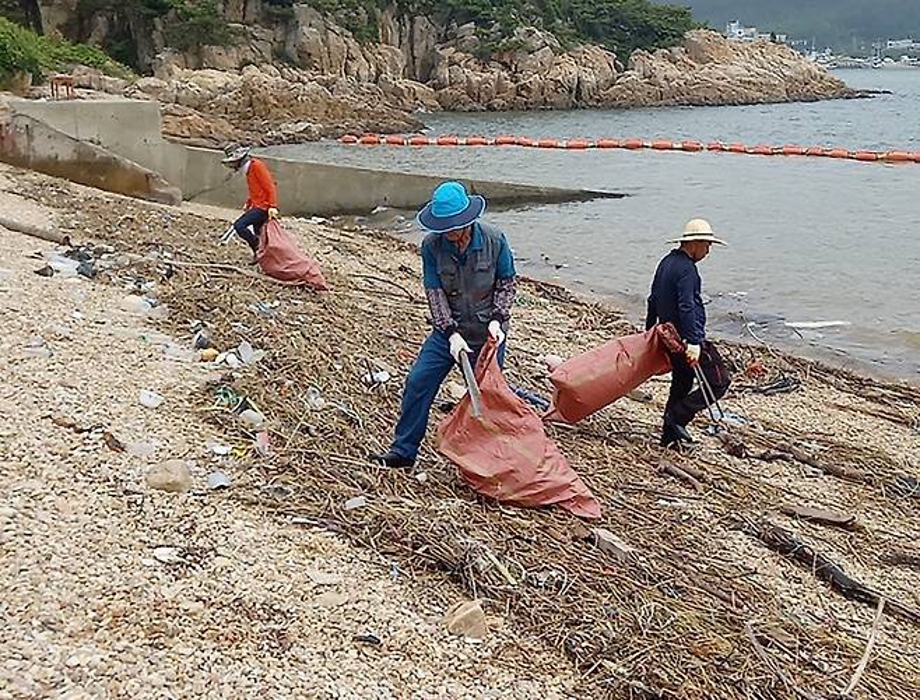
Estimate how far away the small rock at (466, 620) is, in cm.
418.0
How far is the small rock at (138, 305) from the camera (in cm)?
819.9
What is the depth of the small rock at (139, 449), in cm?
533.2
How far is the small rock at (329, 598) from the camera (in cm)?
423.8
